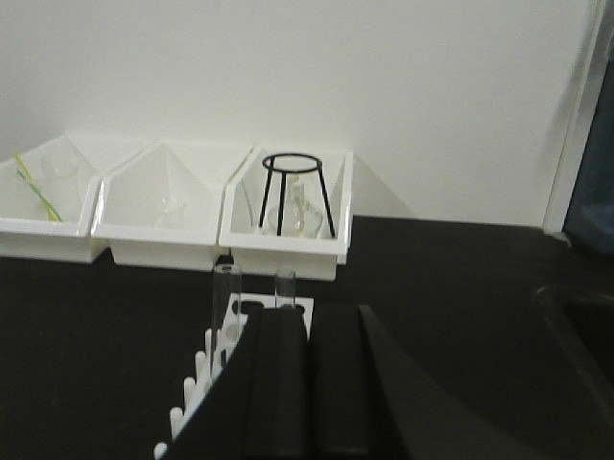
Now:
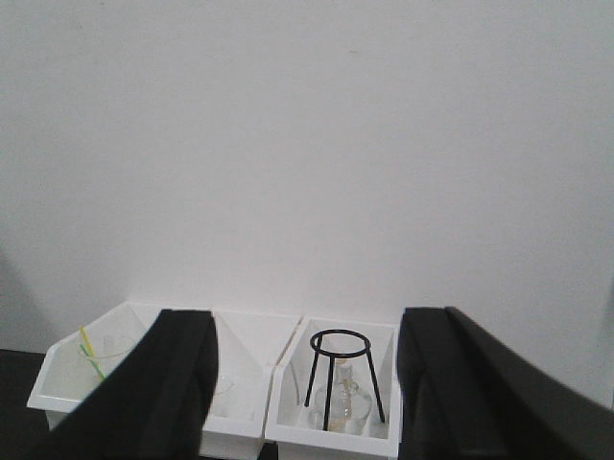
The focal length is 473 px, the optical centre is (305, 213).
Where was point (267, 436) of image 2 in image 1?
[221, 243]
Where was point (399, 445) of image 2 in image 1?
[347, 249]
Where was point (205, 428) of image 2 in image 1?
[159, 238]
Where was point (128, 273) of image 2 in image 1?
[61, 102]
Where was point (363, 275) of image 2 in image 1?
[315, 101]
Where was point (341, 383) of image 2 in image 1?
[293, 201]
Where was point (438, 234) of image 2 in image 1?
[394, 53]
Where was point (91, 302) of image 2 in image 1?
[25, 135]
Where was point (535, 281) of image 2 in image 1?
[486, 102]
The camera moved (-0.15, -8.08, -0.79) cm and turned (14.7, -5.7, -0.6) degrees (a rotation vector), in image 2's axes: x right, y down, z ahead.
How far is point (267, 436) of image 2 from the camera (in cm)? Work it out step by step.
Same point in image 1: (221, 243)
Lens distortion: small
Without the rotation = (221, 243) rotated by (-14.7, 5.7, 0.6) degrees = (265, 368)
Shift in y = 368 − 436 = -68 px
Pixels from centre = 368 − 213 = 155 px
Depth = (focal length × move down − pixels from centre × move ahead) / shift = (473 × (-8.08) − 155 × (-0.79)) / (-68) = (-3821.84 − (-122.45)) / (-68) = -3699.39 / (-68) = 54.4 cm
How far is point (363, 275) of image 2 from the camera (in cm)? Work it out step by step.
Same point in image 1: (315, 101)
Lens distortion: small
Without the rotation = (315, 101) rotated by (-14.7, 5.7, 0.6) degrees = (362, 224)
Shift in y = 224 − 275 = -51 px
Pixels from centre = 224 − 213 = 11 px
Depth = (focal length × move down − pixels from centre × move ahead) / shift = (473 × (-8.08) − 11 × (-0.79)) / (-51) = (-3821.84 − (-8.69)) / (-51) = -3813.15 / (-51) = 74.8 cm
